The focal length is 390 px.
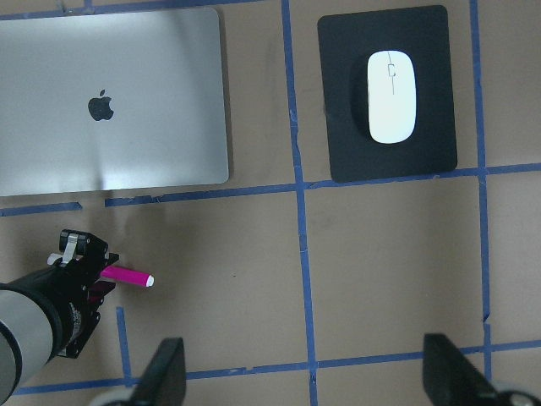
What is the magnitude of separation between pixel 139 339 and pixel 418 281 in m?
0.38

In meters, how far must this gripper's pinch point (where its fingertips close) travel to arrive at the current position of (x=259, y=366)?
0.40

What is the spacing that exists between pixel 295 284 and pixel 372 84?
27.0 centimetres

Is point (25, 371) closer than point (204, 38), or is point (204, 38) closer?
point (25, 371)

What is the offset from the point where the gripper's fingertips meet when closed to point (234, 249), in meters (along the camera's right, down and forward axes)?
(-0.061, 0.002, 0.351)

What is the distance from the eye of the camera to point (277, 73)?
494 mm

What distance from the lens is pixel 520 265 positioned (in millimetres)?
520

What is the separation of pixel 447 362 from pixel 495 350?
1.628ft

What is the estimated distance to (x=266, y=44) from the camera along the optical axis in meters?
0.49

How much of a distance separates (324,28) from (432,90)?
0.519 ft

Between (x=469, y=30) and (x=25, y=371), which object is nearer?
(x=25, y=371)

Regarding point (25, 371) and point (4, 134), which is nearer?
point (25, 371)

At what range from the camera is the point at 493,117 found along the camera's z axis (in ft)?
1.65

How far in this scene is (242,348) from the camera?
0.52 meters

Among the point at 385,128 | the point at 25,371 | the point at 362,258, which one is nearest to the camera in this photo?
the point at 25,371

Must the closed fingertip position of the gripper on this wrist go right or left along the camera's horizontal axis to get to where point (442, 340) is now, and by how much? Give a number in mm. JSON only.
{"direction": "right", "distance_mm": 47}

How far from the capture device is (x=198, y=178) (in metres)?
0.49

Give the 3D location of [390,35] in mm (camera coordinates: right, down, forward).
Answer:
(148, -211, 494)

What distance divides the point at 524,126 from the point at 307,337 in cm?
39.4

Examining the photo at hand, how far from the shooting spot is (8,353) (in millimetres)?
266

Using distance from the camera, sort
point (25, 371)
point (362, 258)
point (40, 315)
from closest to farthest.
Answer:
point (25, 371) < point (40, 315) < point (362, 258)

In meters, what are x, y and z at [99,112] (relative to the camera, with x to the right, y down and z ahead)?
(-0.215, -0.113, 0.488)

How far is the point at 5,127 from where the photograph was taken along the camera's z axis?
486mm

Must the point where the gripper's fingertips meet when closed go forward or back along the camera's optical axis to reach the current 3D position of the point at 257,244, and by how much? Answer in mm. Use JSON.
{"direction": "forward", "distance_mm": 351}

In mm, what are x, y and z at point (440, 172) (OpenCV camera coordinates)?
(218, -39, 508)

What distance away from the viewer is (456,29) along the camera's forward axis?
1.623 feet

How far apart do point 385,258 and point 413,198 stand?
3.41 inches
